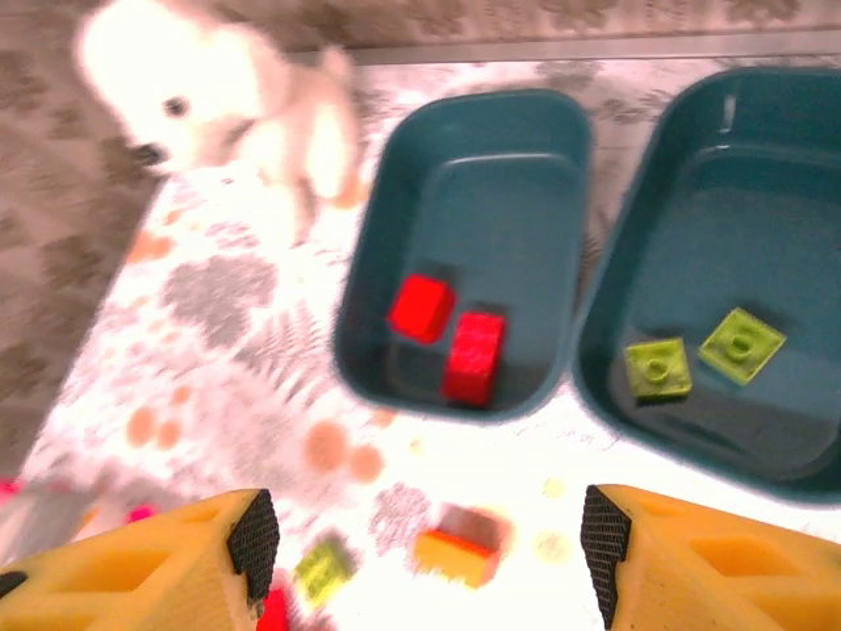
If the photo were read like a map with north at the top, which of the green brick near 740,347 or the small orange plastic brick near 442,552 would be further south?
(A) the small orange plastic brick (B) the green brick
A
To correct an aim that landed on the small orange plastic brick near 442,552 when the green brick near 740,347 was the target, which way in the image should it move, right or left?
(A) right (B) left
A
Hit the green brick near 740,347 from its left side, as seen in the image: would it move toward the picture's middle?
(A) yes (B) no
B
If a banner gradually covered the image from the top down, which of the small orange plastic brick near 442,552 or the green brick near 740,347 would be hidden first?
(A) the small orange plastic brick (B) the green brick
B
